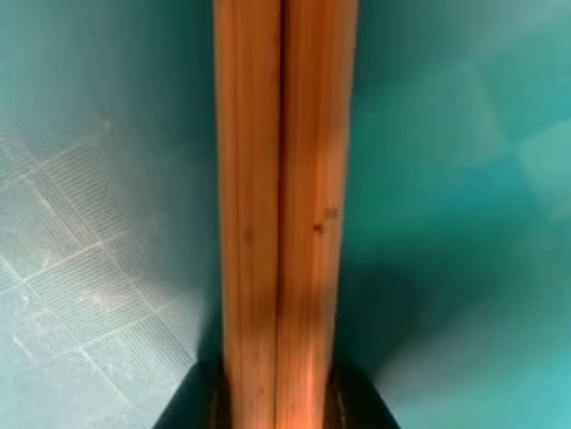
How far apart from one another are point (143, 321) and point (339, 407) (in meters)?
0.030

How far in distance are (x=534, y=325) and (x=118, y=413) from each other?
0.060 metres

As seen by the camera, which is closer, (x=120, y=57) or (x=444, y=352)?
(x=120, y=57)

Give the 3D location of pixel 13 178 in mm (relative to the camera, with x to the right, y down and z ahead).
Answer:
(-34, -4, 83)

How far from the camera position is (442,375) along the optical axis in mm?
98

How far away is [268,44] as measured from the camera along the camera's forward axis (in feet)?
0.223

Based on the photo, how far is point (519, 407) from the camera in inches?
3.95

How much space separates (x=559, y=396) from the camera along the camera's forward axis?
100 millimetres

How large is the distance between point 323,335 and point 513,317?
0.088 ft

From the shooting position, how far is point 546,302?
0.091m

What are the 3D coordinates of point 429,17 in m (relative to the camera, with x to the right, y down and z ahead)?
(0.016, -0.021, 0.073)

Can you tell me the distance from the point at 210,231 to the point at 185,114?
0.63 inches

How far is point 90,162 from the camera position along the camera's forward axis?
0.082 meters

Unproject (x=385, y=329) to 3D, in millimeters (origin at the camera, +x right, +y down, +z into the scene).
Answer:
(14, 15, 94)

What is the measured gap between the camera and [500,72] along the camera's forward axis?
7.6 cm

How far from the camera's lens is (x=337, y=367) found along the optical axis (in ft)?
0.318

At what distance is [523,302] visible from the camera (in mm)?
91
